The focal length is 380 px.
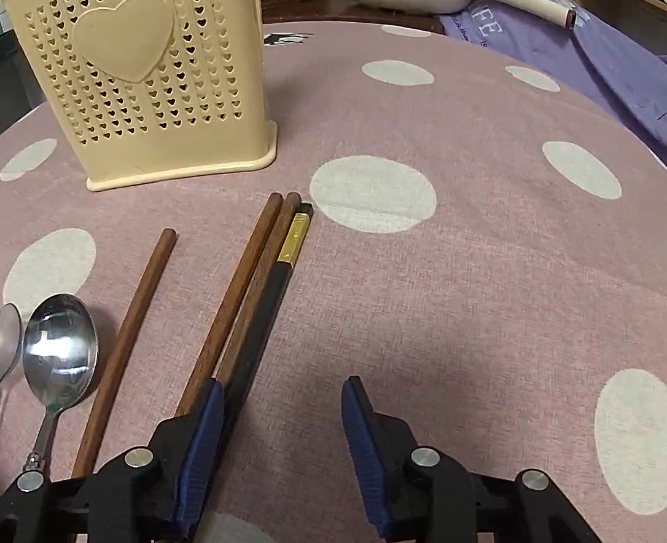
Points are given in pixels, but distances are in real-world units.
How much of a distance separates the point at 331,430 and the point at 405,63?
0.37 m

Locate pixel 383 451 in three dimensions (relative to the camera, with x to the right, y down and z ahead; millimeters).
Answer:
(12, 40, 77)

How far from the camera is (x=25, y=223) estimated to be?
0.20 metres

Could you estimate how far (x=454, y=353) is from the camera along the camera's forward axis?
141 mm

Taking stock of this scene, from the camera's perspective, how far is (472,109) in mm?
281

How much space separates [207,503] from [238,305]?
0.268 feet

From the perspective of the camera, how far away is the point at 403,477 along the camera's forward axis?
0.229ft

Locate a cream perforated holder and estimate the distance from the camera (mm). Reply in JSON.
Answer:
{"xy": [143, 80], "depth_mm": 164}

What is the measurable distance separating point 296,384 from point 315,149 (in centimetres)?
15.5

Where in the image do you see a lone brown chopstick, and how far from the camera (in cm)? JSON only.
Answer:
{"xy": [128, 331], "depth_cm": 14.1}

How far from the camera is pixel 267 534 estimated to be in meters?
0.10

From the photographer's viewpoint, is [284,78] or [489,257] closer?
[489,257]

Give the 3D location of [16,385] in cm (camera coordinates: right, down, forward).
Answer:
(-14.5, 5.2, 12.3)

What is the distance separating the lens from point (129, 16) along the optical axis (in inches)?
5.23

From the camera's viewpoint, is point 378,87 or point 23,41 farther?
point 378,87

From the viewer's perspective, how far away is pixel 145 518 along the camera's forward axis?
0.06 m

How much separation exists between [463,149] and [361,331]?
0.16 meters

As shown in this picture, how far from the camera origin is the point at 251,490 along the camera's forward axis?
107mm

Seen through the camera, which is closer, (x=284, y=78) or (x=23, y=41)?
(x=23, y=41)
